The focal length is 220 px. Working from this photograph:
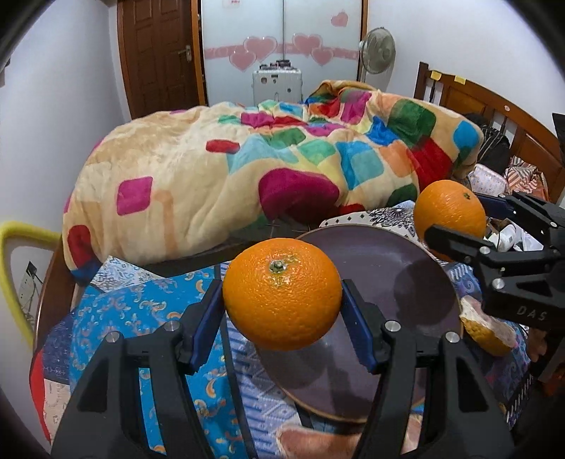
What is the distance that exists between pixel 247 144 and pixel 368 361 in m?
0.45

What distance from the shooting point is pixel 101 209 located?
14.37 inches

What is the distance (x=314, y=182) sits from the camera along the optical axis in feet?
1.21

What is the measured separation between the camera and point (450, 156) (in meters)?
0.42

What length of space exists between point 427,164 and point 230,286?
58.3 cm

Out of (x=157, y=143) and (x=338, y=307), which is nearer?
(x=338, y=307)

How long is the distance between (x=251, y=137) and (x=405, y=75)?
1.59 meters

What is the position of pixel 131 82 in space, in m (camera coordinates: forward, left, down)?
(1.512, 1.652, -1.586)

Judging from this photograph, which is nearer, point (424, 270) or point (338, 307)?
point (338, 307)

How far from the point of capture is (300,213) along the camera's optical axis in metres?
0.39

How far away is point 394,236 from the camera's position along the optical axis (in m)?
0.22

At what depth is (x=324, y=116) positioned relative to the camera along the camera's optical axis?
83.6 cm

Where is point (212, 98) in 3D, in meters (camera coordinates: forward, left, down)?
(1.541, 0.600, -1.102)

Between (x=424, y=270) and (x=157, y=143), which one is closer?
(x=424, y=270)

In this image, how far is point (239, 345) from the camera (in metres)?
0.16

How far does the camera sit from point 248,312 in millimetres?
88

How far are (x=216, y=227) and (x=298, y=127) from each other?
401mm

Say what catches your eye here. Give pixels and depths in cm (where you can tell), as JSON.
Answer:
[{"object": "peeled fruit wedge", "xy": [487, 332]}, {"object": "plush quilt", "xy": [247, 169], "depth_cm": 36.3}, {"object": "purple plate", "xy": [388, 282], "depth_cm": 19.2}, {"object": "patterned blue cloth", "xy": [141, 317], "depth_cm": 17.0}]
